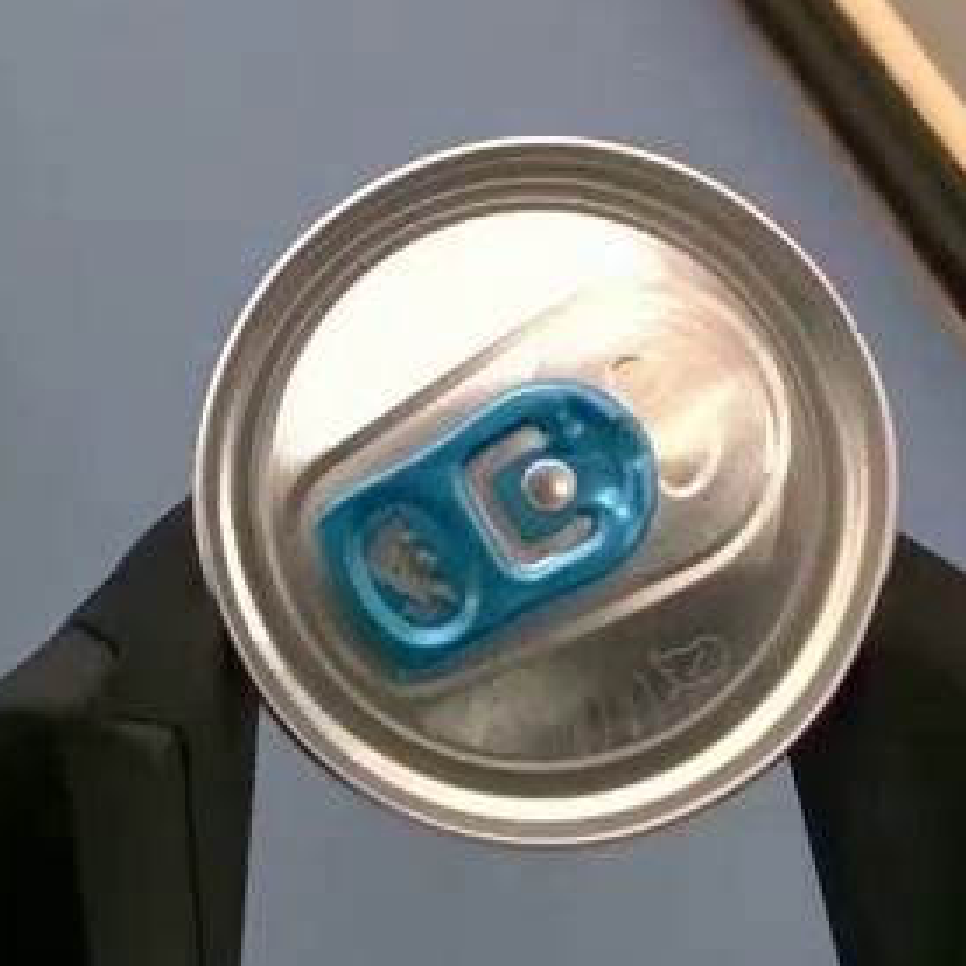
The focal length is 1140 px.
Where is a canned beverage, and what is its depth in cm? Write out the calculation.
Position in the image: (544, 491)
Edges: (391, 176), (704, 802)
Size in the image = √((704 − 391)² + (802 − 176)²) = 700 px
Real size ≈ 5.3 cm
Depth = focal length × real size / size in the image = 1140 × 5.3 / 700 = 8.6 cm
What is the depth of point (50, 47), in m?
0.399
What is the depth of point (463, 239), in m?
0.092
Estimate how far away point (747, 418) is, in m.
0.088
